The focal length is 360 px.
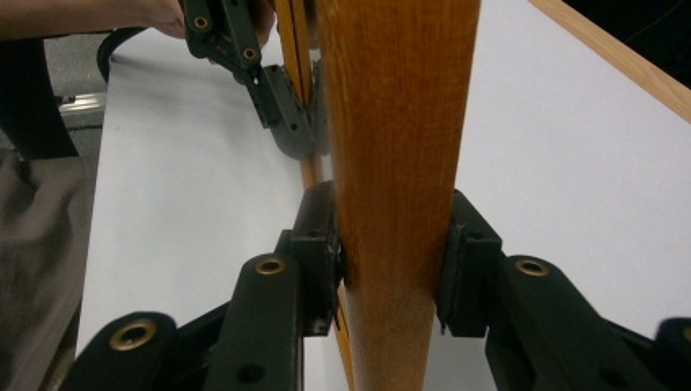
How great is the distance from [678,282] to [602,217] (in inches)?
2.22

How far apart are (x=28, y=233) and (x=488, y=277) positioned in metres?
0.331

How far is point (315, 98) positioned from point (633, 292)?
0.228 meters

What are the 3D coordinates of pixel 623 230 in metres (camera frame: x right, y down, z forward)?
(0.197, 0.025, 0.249)

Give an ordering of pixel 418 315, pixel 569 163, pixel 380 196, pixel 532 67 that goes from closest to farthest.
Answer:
pixel 380 196, pixel 418 315, pixel 569 163, pixel 532 67

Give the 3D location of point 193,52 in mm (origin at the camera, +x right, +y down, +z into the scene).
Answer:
(-67, -63, 156)

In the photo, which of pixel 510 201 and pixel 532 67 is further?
pixel 532 67

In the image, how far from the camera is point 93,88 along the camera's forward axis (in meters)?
1.228

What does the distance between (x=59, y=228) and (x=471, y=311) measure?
323mm

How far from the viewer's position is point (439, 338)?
19.9cm

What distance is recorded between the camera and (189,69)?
0.342 metres

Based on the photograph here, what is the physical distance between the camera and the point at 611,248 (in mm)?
239

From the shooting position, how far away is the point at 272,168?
0.883 feet

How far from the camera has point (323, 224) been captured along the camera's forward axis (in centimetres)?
7.9

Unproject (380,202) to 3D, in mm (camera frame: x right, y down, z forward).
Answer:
(7, 2, 70)

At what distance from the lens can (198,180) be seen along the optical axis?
0.850 ft

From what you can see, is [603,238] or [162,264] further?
[603,238]

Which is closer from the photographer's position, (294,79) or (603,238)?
(294,79)

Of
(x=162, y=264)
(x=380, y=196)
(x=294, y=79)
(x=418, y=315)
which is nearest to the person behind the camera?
(x=380, y=196)

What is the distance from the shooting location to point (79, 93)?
47.62 inches

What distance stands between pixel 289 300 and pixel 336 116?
0.034 m

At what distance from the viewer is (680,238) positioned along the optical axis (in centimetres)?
24.6

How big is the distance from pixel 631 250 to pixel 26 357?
1.334ft
